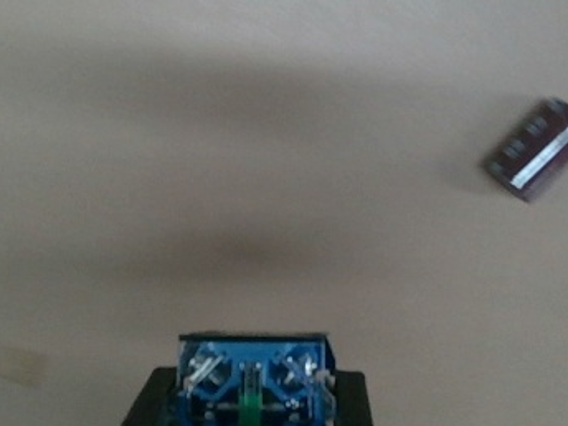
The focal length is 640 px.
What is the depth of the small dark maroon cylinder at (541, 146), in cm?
32.5
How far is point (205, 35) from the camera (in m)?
0.334
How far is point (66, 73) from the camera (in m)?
0.336
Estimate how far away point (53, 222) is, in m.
0.353
